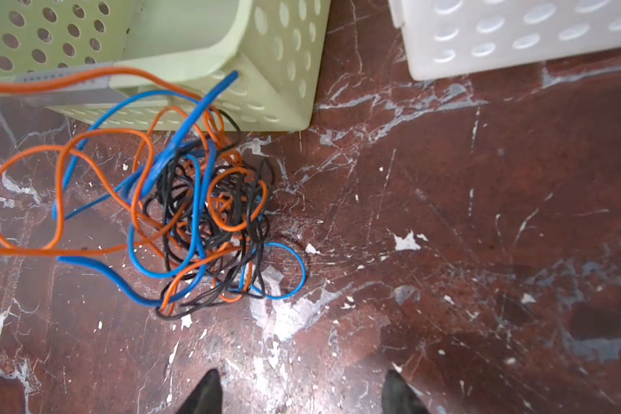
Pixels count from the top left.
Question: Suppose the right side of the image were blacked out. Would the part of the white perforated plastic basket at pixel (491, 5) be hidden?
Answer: Yes

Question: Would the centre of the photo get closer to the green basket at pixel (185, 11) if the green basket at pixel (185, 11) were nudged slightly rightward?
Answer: Yes

